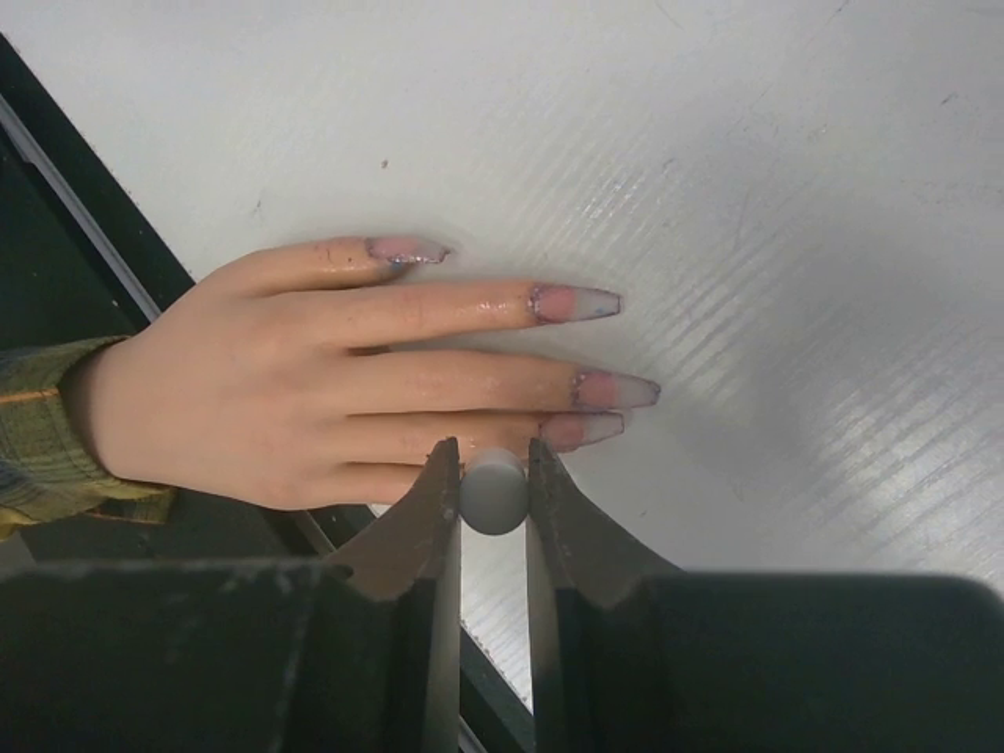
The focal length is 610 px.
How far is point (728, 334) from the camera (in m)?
0.163
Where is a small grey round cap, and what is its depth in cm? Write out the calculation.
Pixel: (493, 487)
Endpoints: (494, 449), (494, 534)
Apparent size = 534 - 449 = 85 px
True size ≈ 1.8 cm
Depth = focal length · true size / apparent size = 610 · 1.8 / 85 = 12.9 cm
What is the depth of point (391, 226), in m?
0.205
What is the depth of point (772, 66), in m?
0.156
